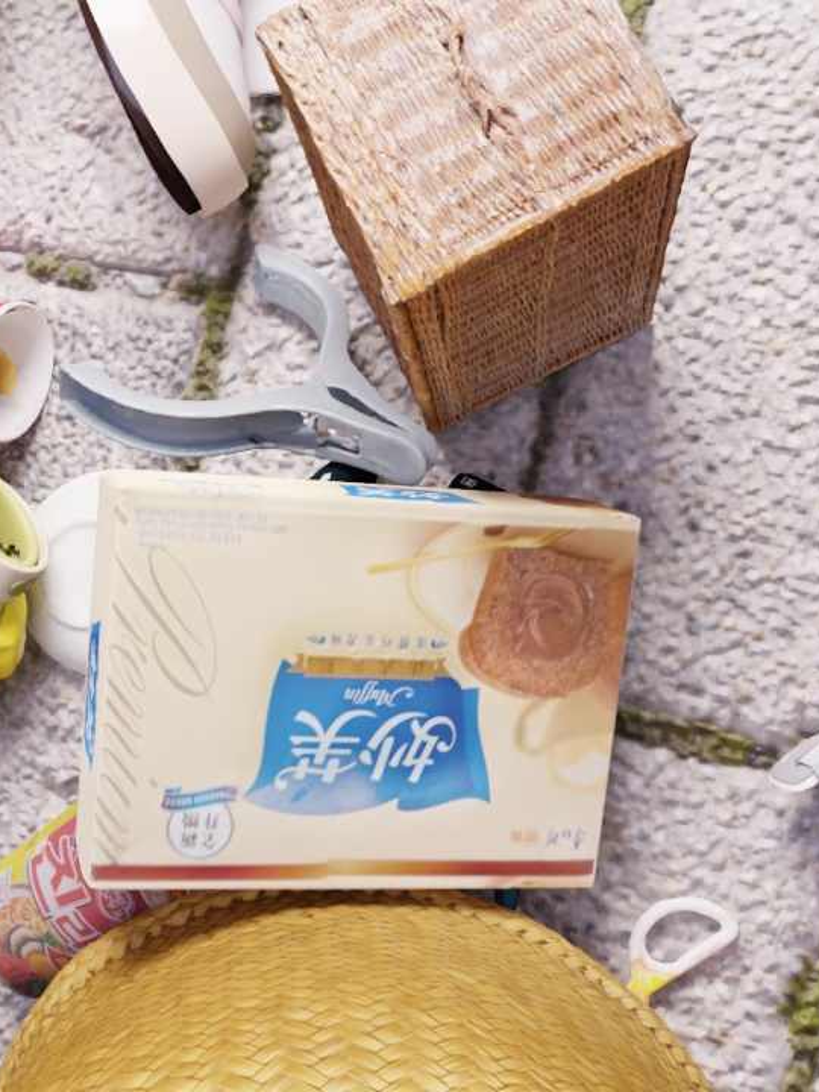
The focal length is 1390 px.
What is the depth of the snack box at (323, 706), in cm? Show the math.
Endpoints: (89, 677), (621, 677)
True size ≈ 20.9 cm
Size in pixels = 621 - 89 = 532 px
Distance = focal length · true size / size in pixels = 1390 · 20.9 / 532 = 54.6 cm
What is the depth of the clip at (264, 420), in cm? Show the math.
Endpoints: (61, 401), (386, 401)
True size ≈ 14.0 cm
Size in pixels = 386 - 61 = 325 px
Distance = focal length · true size / size in pixels = 1390 · 14.0 / 325 = 59.9 cm
